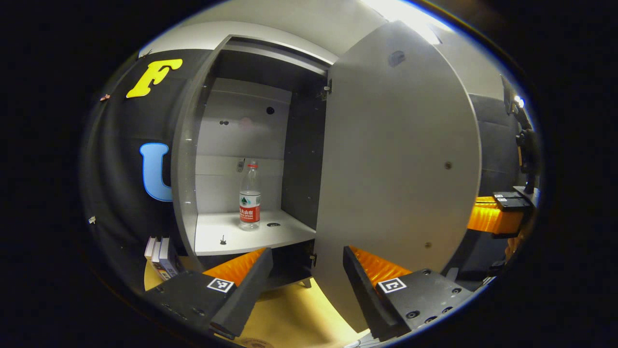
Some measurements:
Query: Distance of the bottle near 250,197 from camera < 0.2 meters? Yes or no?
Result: No.
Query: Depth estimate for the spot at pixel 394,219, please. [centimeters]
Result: About 24.7 centimeters.
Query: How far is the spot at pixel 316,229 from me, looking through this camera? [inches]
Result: About 17.2 inches.
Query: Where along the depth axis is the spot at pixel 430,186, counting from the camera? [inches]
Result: About 7.6 inches.
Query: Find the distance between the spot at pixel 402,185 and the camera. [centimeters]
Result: About 23.8 centimeters.
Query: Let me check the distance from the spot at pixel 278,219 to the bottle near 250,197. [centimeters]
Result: About 18.1 centimeters.
